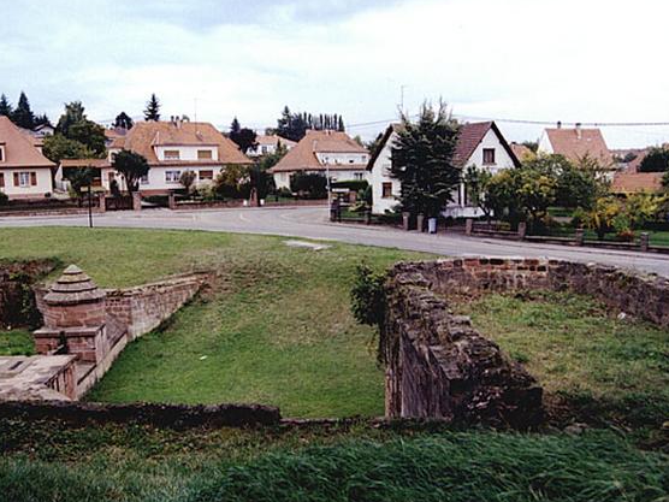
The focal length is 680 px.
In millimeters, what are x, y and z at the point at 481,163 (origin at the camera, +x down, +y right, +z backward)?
(-4956, 8287, -38735)

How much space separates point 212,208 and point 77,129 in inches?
1044

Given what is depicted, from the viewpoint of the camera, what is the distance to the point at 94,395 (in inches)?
467

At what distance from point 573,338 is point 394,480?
21.4 ft

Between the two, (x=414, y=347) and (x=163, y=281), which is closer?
(x=414, y=347)

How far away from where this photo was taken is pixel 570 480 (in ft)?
10.8

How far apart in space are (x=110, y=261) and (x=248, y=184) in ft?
106

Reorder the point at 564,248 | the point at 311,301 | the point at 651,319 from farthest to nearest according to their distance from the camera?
the point at 564,248 > the point at 311,301 > the point at 651,319

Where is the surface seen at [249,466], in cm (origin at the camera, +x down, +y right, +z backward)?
(129, -51, -401)

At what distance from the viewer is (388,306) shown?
38.0 ft

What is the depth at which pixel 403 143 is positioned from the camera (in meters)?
34.2

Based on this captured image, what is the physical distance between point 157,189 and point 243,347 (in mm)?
46674

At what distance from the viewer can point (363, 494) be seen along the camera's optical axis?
3.40 meters

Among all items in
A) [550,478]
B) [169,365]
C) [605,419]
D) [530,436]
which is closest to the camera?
[550,478]

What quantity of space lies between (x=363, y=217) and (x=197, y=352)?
25174 millimetres

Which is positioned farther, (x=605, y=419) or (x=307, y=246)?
(x=307, y=246)

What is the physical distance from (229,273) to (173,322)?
2.98 meters

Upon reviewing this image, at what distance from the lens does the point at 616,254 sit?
81.9 feet

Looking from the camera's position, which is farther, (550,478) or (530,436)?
(530,436)

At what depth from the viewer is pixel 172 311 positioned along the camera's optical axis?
56.6 ft

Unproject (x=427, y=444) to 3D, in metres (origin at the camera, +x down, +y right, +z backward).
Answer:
(1.18, 0.56, -4.13)

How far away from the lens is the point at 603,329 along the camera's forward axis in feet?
32.6

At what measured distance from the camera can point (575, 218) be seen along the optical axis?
104ft
